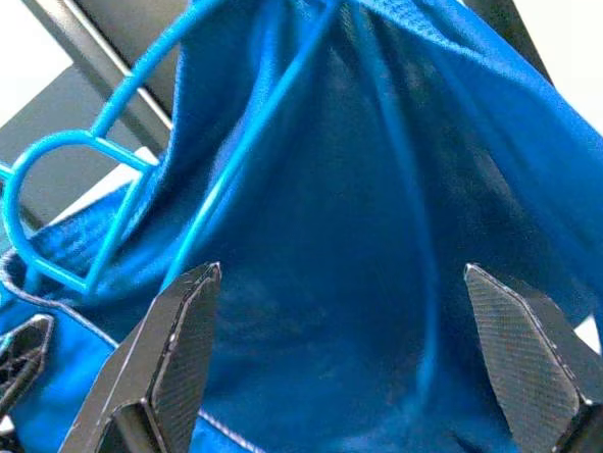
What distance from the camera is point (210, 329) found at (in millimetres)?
95

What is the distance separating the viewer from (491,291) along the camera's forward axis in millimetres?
99

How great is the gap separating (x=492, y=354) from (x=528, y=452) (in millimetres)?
20

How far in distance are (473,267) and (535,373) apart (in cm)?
3.4

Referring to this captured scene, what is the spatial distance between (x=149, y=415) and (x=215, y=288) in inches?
1.58

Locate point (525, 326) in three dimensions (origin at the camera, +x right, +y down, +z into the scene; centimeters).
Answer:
(4.5, 2.0, 8.2)

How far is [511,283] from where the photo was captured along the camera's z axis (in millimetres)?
93

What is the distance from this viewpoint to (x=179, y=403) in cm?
7.6

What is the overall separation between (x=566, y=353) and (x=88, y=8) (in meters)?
1.017

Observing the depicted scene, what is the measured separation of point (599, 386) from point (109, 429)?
7.8 centimetres

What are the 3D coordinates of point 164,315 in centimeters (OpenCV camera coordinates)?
(-2.8, 1.8, 8.4)

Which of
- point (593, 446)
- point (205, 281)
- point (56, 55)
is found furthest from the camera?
point (56, 55)

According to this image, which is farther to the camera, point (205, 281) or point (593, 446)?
point (205, 281)

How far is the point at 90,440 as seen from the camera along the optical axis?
6.6 centimetres

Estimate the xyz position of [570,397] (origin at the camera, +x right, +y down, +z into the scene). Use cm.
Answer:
(4.5, 2.8, 6.7)

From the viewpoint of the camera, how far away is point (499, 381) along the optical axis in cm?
9.0

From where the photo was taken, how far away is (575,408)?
0.066 meters

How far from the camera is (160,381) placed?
0.226ft

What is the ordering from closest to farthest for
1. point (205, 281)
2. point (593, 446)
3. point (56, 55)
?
point (593, 446) < point (205, 281) < point (56, 55)

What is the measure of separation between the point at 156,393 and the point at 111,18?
0.949 m

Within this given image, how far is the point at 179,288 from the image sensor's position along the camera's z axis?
0.094 meters

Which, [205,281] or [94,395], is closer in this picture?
[94,395]
